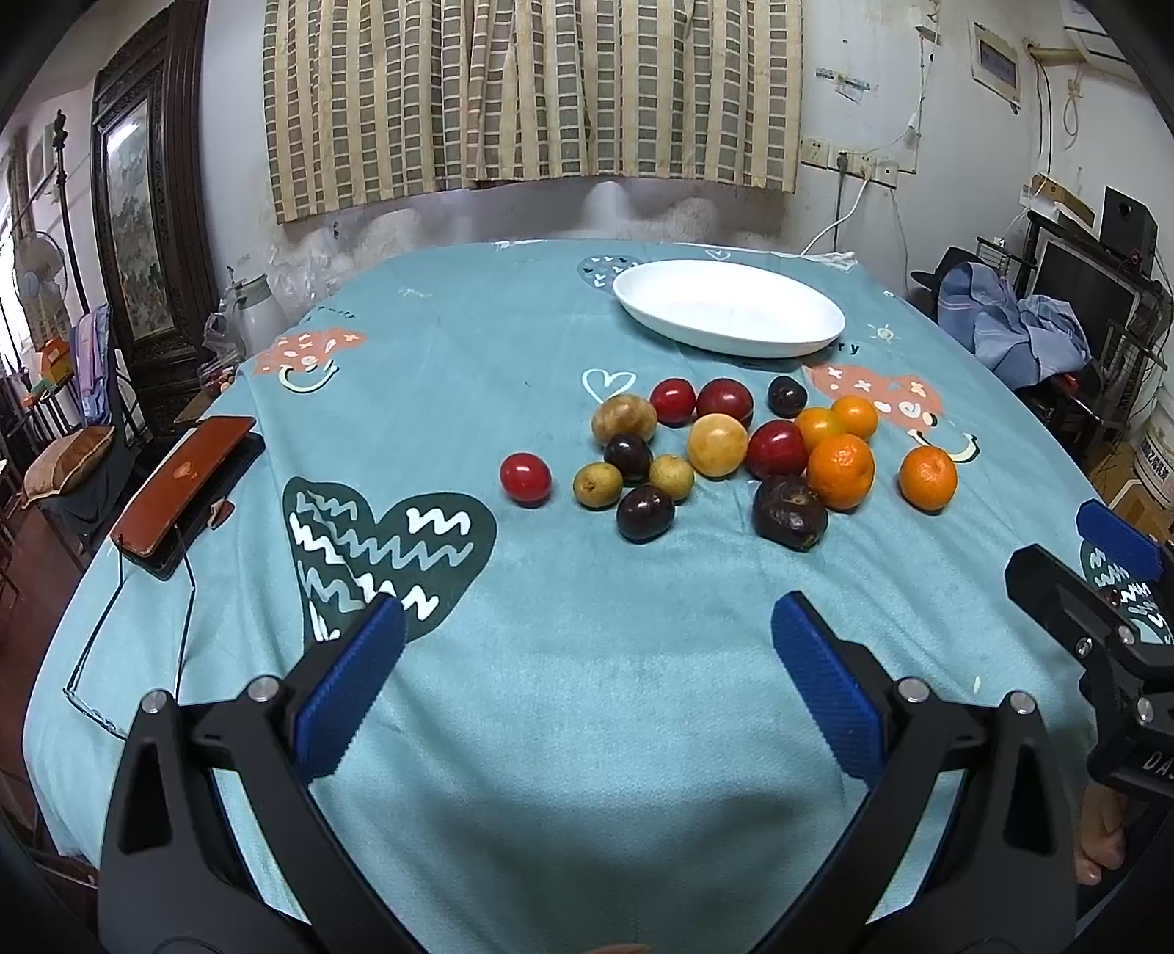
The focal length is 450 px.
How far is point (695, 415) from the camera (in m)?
0.32
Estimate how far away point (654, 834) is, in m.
0.12
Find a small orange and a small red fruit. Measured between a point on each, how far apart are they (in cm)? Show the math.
Small orange: pixel (841, 468), depth: about 23.0 cm
Small red fruit: pixel (523, 475), depth: about 25.2 cm
Difference in the image plane: about 18.2 cm
Depth difference = 25.2 - 23.0 = 2.2 cm
Straight-line distance = sqrt(difference in the image plane^2 + depth difference^2) = sqrt(18.2^2 + 2.2^2) = 18.3 cm
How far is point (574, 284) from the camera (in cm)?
53.8
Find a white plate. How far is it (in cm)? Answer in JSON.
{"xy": [715, 306], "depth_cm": 48.7}
